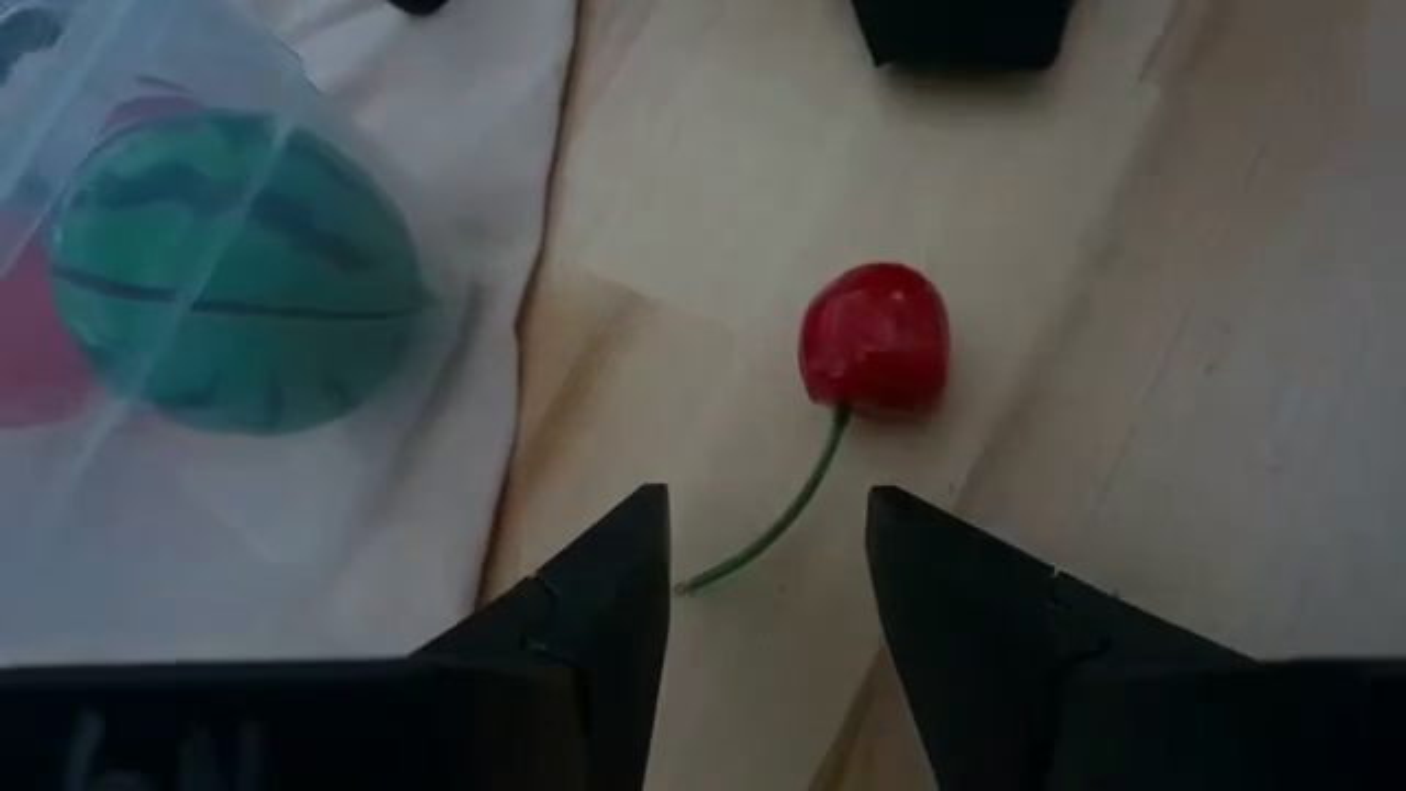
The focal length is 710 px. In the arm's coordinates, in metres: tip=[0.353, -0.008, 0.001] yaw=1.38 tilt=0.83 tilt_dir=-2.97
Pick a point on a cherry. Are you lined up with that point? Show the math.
Cherry: at (877, 339)
Where the gripper would land if it went straight down: (800, 547)
Offset right in the image ≈ 0.018 m
Offset up in the image ≈ 0.026 m
Image right, in the arm's axes = (cos(yaw), sin(yaw)) = (cos(1.38), sin(1.38)) = (0.190, 0.982)
Image up, in the arm's axes = (-sin(yaw), cos(yaw)) = (-0.982, 0.190)
Move = offset right * image right + offset up * image up = 0.018 * (0.190, 0.982) + 0.026 * (-0.982, 0.190) = (-0.022, 0.023) m
New position = tip + move = (0.353, -0.008) + (-0.022, 0.023) = (0.331, 0.015) m
Distance to move = sqrt((-0.022)^2 + 0.023^2) = 0.032 m
Lined up (within 0.02 m)? 0.032 >= 0.02, so no
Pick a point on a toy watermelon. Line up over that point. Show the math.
Toy watermelon: at (231, 273)
Where the gripper would land if it went straight down: (800, 547)
Offset right in the image ≈ -0.080 m
Offset up in the image ≈ 0.040 m
Image right, in the arm's axes = (cos(yaw), sin(yaw)) = (cos(1.38), sin(1.38)) = (0.190, 0.982)
Image up, in the arm's axes = (-sin(yaw), cos(yaw)) = (-0.982, 0.190)
Move = offset right * image right + offset up * image up = -0.080 * (0.190, 0.982) + 0.040 * (-0.982, 0.190) = (-0.054, -0.071) m
New position = tip + move = (0.353, -0.008) + (-0.054, -0.071) = (0.299, -0.079) m
Distance to move = sqrt((-0.054)^2 + (-0.071)^2) = 0.089 m
Lined up before the move (within 0.02 m)? 0.089 >= 0.02, so no
